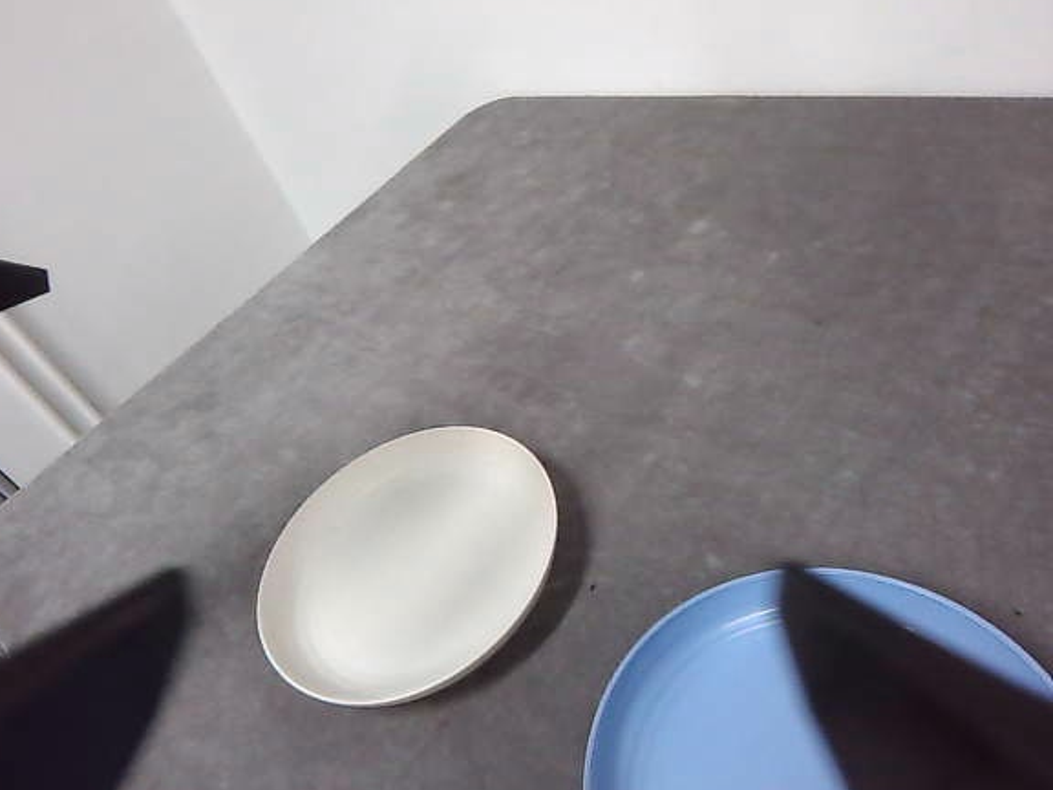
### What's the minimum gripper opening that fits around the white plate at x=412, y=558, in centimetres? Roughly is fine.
20 cm.

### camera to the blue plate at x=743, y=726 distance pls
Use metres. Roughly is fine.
0.38 m.

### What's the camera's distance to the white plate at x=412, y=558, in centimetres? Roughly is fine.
53 cm.

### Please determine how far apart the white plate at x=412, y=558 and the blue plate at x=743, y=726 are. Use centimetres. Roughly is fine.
23 cm.

